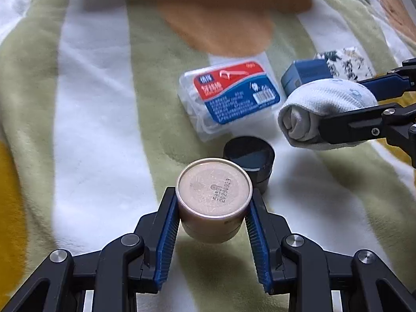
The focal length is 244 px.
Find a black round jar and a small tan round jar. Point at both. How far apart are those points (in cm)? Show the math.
Black round jar: pixel (250, 161), depth: about 15.3 cm
Small tan round jar: pixel (213, 196), depth: about 10.3 cm
Gap in the image plane: about 2.6 cm
Depth gap = 15.3 - 10.3 = 5.0 cm
Straight-line distance = sqrt(gap in the image plane^2 + depth gap^2) = sqrt(2.6^2 + 5.0^2) = 5.6 cm
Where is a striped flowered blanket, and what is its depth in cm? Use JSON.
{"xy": [86, 113], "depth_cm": 16.0}
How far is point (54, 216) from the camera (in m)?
0.116
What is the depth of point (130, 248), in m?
0.071
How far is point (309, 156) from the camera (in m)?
0.186
